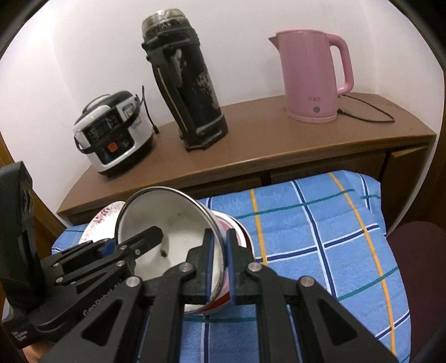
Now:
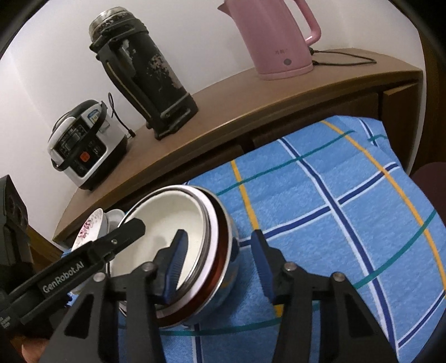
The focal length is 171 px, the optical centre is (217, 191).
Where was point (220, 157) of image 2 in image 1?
[241, 184]
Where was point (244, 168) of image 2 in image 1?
[260, 201]
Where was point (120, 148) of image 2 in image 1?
[147, 146]
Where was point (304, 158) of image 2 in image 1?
[308, 205]
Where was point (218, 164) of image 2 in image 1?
[238, 188]
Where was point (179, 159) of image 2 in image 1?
[207, 178]
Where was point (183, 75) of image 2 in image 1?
[216, 86]
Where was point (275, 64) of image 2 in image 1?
[305, 108]
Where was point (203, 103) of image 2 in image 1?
[233, 126]
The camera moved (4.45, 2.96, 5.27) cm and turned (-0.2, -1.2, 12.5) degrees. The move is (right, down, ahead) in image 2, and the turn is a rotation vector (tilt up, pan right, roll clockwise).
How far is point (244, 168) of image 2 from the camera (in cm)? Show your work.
In image 1: (260, 201)
Lens distortion: small
With the camera's turn undone = (260, 201) rotated by (0.2, 1.2, -12.5) degrees = (265, 190)
Shift in y = 190 - 168 = 22 px
Pixels from centre = 190 - 191 = -1 px
Depth = (focal length * move down - pixels from centre * move ahead) / shift = (171 * 2.96 - (-1) * 5.27) / 22 = (506.16 - (-5.27)) / 22 = 511.43 / 22 = 23.2 cm
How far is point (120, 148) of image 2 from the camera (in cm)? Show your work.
In image 1: (147, 146)
Lens distortion: too large to triangulate
Depth: about 38.7 cm
